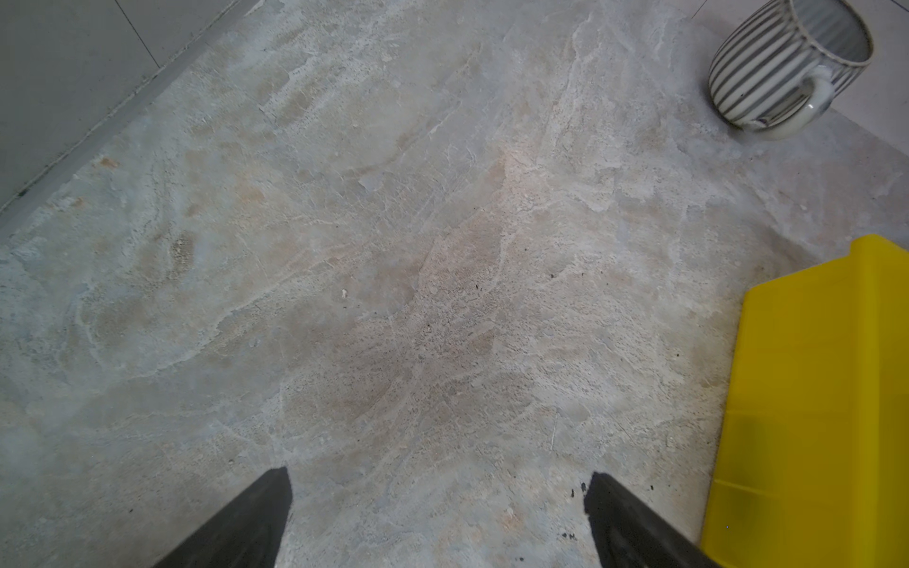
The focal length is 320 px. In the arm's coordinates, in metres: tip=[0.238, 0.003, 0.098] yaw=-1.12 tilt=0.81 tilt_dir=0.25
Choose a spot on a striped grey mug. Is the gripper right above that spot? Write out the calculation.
Striped grey mug: at (793, 56)
Spot straight below the gripper: (406, 446)
Gap right in the image: about 0.292 m
Gap up in the image: about 0.265 m
Image right, in the arm's axes = (cos(yaw), sin(yaw)) = (cos(-1.12), sin(-1.12)) = (0.436, -0.900)
Image up, in the arm's axes = (-sin(yaw), cos(yaw)) = (0.900, 0.436)
Move = gap right * image right + gap up * image up = 0.292 * (0.436, -0.900) + 0.265 * (0.900, 0.436) = (0.366, -0.147) m
Target = tip + move = (0.238, 0.003) + (0.366, -0.147) = (0.604, -0.144) m
Length of the move = sqrt(0.366^2 + (-0.147)^2) = 0.394 m
Lined up (within 0.02 m)? 0.394 >= 0.02, so no
